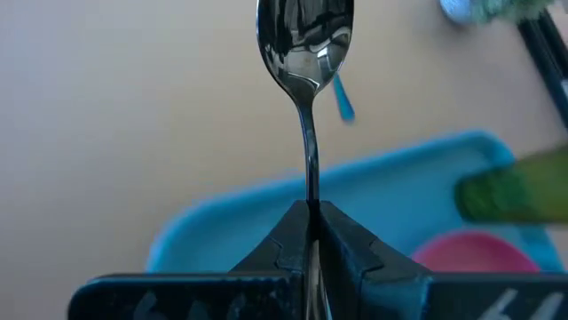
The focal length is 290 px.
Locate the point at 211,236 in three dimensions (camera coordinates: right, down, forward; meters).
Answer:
(-0.065, 0.064, 0.249)

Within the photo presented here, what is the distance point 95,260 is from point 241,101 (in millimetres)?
189

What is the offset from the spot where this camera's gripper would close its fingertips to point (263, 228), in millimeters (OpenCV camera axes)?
(-32, 42, 157)

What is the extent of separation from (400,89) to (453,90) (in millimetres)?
95

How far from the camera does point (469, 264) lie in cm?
32.3

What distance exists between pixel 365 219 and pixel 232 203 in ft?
0.469

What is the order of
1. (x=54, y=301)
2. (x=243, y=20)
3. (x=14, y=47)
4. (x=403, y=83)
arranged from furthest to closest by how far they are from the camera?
(x=403, y=83) > (x=243, y=20) > (x=14, y=47) > (x=54, y=301)

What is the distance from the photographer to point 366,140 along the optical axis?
33.5cm

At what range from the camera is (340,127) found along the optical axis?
12.91 inches

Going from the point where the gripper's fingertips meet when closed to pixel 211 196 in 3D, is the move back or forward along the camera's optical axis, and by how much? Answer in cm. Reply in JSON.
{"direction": "forward", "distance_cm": 15.4}

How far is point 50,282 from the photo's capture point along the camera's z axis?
0.697ft

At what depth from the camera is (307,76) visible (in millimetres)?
104

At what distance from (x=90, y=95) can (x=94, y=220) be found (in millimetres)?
110

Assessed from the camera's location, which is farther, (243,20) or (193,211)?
(243,20)

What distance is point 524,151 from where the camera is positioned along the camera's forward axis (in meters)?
0.420

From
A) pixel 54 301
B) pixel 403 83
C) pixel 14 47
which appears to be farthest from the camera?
pixel 403 83

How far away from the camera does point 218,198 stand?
0.811ft

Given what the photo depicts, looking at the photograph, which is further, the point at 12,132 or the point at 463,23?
the point at 463,23

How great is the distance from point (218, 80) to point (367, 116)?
17.7 cm

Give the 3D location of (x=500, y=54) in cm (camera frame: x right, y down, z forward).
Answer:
(34.9, -17.5, 46.2)

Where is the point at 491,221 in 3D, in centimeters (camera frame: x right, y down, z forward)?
(24.1, 7.0, 33.5)

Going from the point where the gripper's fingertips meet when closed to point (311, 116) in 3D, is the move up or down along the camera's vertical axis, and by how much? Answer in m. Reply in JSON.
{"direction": "up", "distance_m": 0.036}

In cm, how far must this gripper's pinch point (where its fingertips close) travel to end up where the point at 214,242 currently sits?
16.5

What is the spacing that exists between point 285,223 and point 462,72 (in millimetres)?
452

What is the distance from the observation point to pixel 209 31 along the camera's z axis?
0.306 metres

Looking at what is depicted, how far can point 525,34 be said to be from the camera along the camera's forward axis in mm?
495

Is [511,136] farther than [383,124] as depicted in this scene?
Yes
